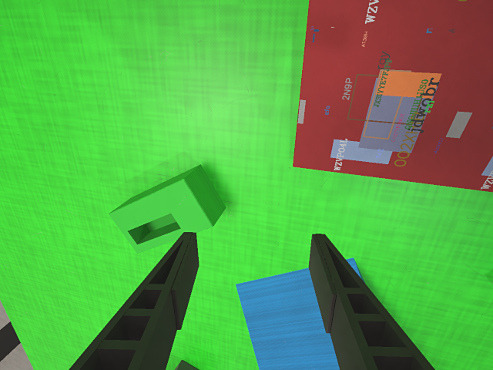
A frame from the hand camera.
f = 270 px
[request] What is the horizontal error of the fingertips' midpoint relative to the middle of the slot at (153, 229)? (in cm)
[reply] 10.0 cm
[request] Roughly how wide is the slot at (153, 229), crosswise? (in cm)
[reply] 1.3 cm
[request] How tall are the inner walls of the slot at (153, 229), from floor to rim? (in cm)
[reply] 1.7 cm
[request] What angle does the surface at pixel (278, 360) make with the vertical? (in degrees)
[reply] 63 degrees
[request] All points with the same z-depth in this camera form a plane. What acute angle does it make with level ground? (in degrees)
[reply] 29 degrees
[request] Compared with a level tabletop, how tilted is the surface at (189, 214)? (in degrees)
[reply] 0 degrees
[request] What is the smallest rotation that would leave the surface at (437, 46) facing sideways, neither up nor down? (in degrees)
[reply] 77 degrees
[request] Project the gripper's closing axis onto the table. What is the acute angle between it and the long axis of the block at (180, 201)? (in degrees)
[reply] 29 degrees
